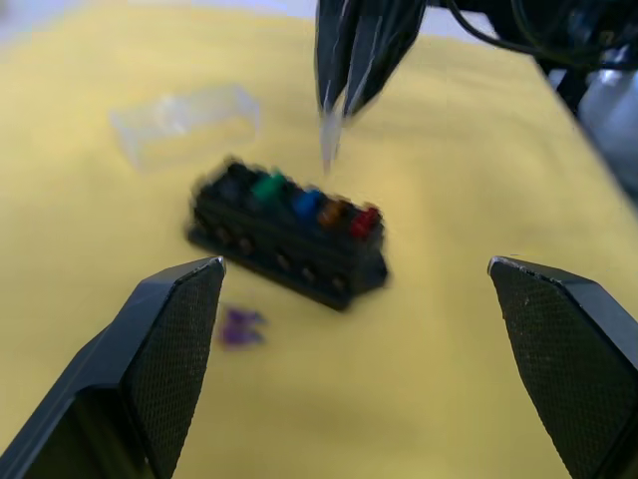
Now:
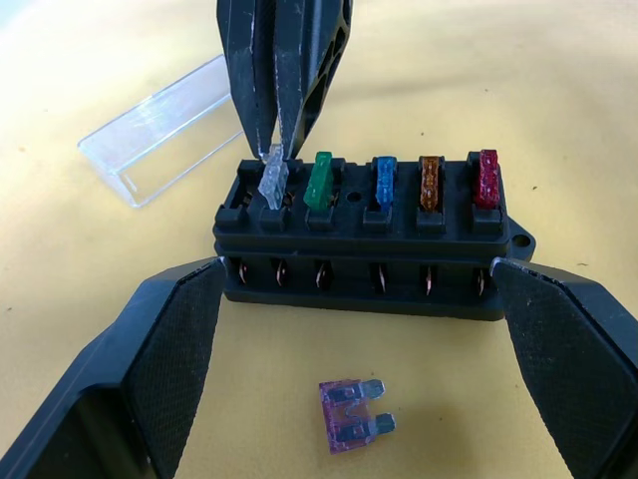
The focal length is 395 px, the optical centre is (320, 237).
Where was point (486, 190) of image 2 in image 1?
[364, 217]
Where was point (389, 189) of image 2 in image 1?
[308, 201]
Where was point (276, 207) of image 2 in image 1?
[237, 190]
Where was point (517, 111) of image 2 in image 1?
[428, 186]
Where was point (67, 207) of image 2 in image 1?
[86, 157]
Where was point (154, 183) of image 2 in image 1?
[157, 159]
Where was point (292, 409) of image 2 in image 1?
hidden
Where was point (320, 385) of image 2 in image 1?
[225, 307]
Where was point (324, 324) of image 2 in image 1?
[244, 279]
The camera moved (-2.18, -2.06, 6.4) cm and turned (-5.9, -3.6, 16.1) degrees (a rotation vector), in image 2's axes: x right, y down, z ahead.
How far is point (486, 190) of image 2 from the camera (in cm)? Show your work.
Same point in image 1: (364, 217)
Lens distortion: small
Without the rotation = (364, 217) rotated by (5.9, 3.6, -16.1) degrees = (377, 161)
Parallax in x = 377 − 486 = -109 px
Pixels from centre = 377 − 320 = 57 px
Depth = (focal length × move right − pixels from centre × move ahead) ÷ parallax = (395 × (-2.18) − 57 × 6.4) ÷ (-109) = (-861.1 − 364.8) ÷ (-109) = -1225.9 ÷ (-109) = 11.2 cm
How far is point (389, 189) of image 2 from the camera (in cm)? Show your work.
Same point in image 1: (308, 201)
Lens distortion: small
Without the rotation = (308, 201) rotated by (5.9, 3.6, -16.1) degrees = (317, 161)
Parallax in x = 317 − 389 = -72 px
Pixels from centre = 317 − 320 = -3 px
Depth = (focal length × move right − pixels from centre × move ahead) ÷ parallax = (395 × (-2.18) − (-3) × 6.4) ÷ (-72) = (-861.1 − (-19.2)) ÷ (-72) = -841.9 ÷ (-72) = 11.7 cm
